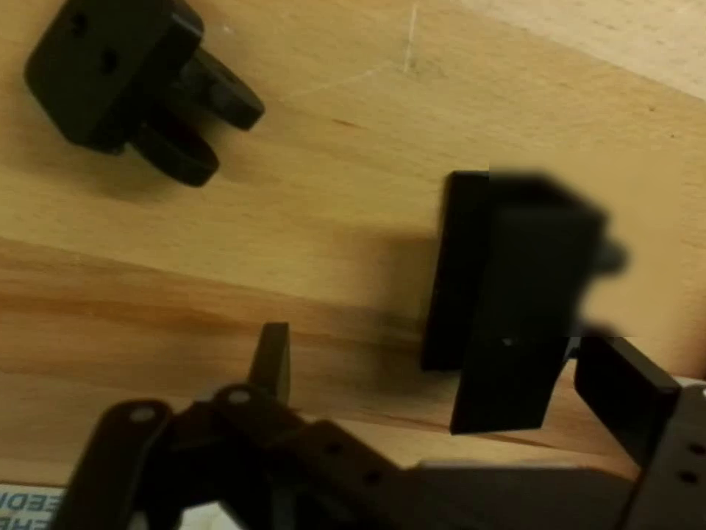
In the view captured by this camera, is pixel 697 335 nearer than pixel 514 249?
No

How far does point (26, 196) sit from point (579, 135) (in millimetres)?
164

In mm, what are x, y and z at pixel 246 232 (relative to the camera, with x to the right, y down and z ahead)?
(-33, -10, 166)

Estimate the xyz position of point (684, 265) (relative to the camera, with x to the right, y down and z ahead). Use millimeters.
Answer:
(121, 0, 203)

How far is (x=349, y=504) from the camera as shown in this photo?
3.05 inches

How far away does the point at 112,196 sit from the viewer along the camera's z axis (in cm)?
15.3

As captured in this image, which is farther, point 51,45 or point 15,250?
point 15,250

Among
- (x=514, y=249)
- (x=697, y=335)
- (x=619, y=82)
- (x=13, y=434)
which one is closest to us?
(x=514, y=249)

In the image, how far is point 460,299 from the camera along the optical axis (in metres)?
0.188

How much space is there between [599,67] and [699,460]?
11.6 cm

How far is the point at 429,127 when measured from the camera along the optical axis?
160mm

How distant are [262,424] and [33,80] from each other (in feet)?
0.313

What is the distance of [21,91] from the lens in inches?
5.33

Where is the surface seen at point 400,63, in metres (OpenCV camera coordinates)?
(0.013, -0.056, 0.150)

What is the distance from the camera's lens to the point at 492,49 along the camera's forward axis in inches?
6.01

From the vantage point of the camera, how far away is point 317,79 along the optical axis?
148mm

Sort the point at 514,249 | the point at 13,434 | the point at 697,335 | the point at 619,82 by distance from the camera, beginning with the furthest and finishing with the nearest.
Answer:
1. the point at 697,335
2. the point at 13,434
3. the point at 619,82
4. the point at 514,249

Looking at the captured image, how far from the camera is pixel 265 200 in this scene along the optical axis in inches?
6.37

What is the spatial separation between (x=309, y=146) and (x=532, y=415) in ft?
0.363

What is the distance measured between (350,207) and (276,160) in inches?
1.08

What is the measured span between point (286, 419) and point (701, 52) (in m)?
0.161

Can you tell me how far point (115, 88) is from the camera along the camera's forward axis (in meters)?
0.115
